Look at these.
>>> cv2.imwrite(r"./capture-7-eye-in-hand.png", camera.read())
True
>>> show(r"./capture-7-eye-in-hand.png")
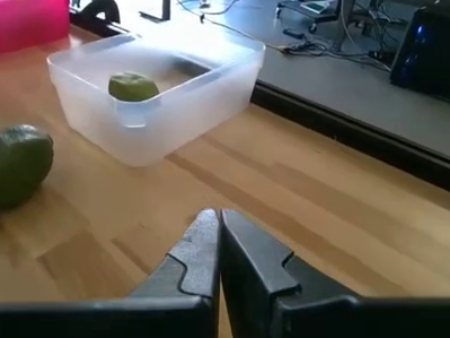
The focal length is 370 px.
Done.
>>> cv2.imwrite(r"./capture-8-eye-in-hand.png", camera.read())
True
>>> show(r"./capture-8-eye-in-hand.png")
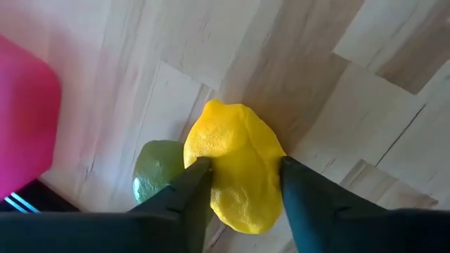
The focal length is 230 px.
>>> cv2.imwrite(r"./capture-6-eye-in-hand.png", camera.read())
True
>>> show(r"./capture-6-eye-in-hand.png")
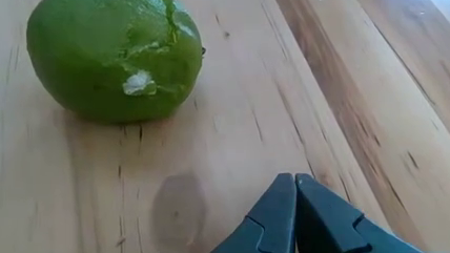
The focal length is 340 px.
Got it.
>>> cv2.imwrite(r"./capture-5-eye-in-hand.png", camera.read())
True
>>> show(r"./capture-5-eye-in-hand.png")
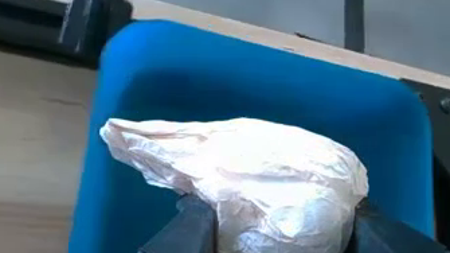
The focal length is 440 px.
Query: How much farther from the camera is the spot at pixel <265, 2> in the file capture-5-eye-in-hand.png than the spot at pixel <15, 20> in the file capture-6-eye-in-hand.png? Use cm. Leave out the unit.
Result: 112.8
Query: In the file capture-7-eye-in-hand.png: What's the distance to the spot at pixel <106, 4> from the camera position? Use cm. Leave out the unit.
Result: 57.7
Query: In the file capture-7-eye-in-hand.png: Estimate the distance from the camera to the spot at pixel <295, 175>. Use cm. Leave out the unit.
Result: 32.5
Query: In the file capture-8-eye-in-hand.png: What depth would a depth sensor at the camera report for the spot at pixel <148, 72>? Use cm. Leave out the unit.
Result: 13.6
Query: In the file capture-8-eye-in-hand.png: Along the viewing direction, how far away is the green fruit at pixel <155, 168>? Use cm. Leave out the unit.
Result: 11.1
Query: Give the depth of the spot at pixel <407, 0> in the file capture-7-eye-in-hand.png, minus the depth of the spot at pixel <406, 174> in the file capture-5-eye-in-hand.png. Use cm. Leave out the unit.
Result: 258.3
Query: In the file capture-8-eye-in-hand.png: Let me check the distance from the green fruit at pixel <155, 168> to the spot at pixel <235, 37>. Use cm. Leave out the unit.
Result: 7.7
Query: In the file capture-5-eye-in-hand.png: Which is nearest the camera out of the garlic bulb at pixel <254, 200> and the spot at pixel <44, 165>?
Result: garlic bulb at pixel <254, 200>
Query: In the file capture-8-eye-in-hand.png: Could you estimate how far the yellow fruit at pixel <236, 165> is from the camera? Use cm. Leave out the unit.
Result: 9.4
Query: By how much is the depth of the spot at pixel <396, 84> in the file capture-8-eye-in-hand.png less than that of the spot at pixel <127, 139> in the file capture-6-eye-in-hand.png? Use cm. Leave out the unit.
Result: 2.8
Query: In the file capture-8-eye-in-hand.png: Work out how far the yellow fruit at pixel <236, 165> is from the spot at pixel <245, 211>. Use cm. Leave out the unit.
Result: 1.9
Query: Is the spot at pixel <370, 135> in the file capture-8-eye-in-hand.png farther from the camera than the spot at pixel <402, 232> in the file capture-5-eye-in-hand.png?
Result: Yes
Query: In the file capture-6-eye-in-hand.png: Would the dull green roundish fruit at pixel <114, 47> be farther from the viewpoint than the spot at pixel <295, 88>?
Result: No
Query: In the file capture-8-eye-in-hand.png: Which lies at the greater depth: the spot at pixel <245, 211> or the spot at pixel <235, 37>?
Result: spot at pixel <235, 37>
